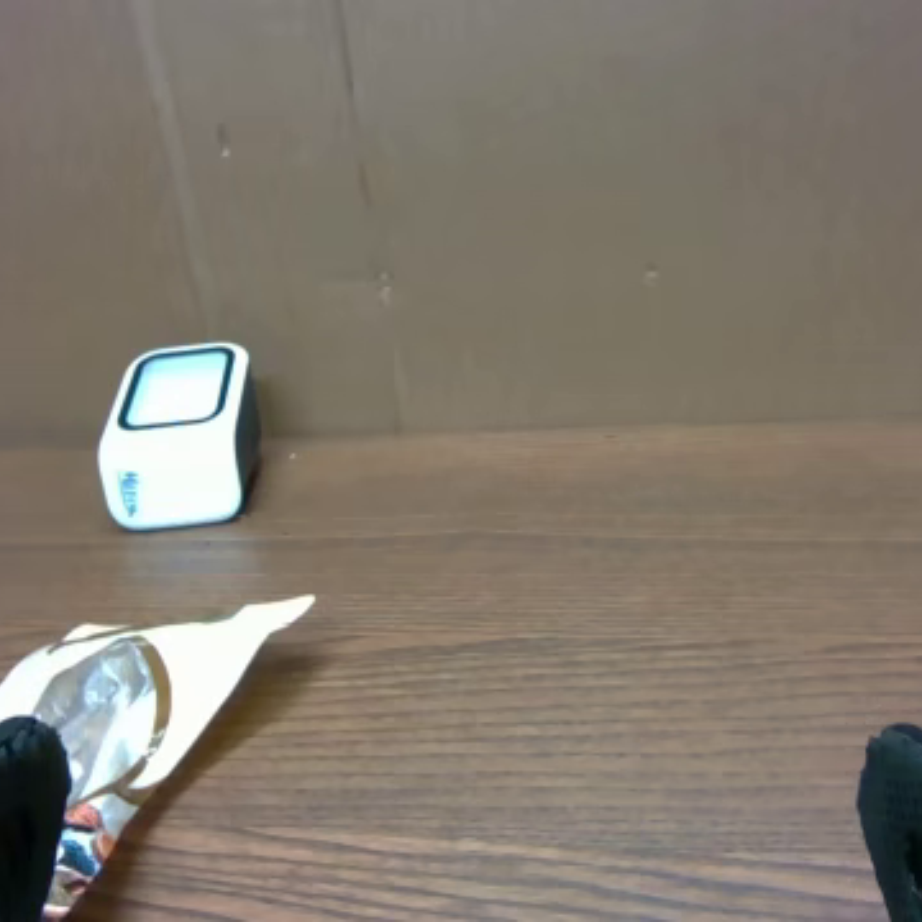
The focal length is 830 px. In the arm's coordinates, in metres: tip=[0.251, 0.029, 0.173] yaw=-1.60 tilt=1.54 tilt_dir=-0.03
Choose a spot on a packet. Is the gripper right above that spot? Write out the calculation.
Packet: at (126, 687)
Spot straight below the gripper: below the picture
Offset right in the picture ≈ -0.155 m
Offset up in the picture ≈ 0.191 m
Picture right, in the arm's axes = (cos(yaw), sin(yaw)) = (cos(-1.60), sin(-1.60)) = (-0.029, -1.000)
Picture up, in the arm's axes = (-sin(yaw), cos(yaw)) = (1.000, -0.029)
Move = offset right · picture right + offset up · picture up = -0.155 · (-0.029, -1.000) + 0.191 · (1.000, -0.029) = (0.195, 0.149) m
New position = tip + move = (0.251, 0.029) + (0.195, 0.149) = (0.446, 0.178) m
Distance to move = √(0.195² + 0.149²) = 0.245 m
Lined up (within 0.02 m)? 0.245 ≥ 0.02, so no
